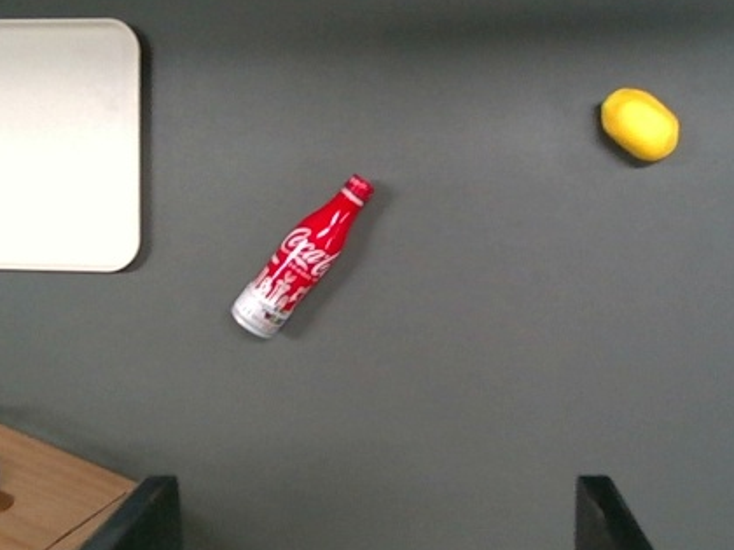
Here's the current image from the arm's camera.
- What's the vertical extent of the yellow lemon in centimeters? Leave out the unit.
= 3.7
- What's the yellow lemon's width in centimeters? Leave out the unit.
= 5.6
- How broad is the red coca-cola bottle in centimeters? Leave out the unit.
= 5.2
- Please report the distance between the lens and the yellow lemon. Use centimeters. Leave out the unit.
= 64.1
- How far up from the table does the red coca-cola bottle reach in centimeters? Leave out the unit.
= 4.1
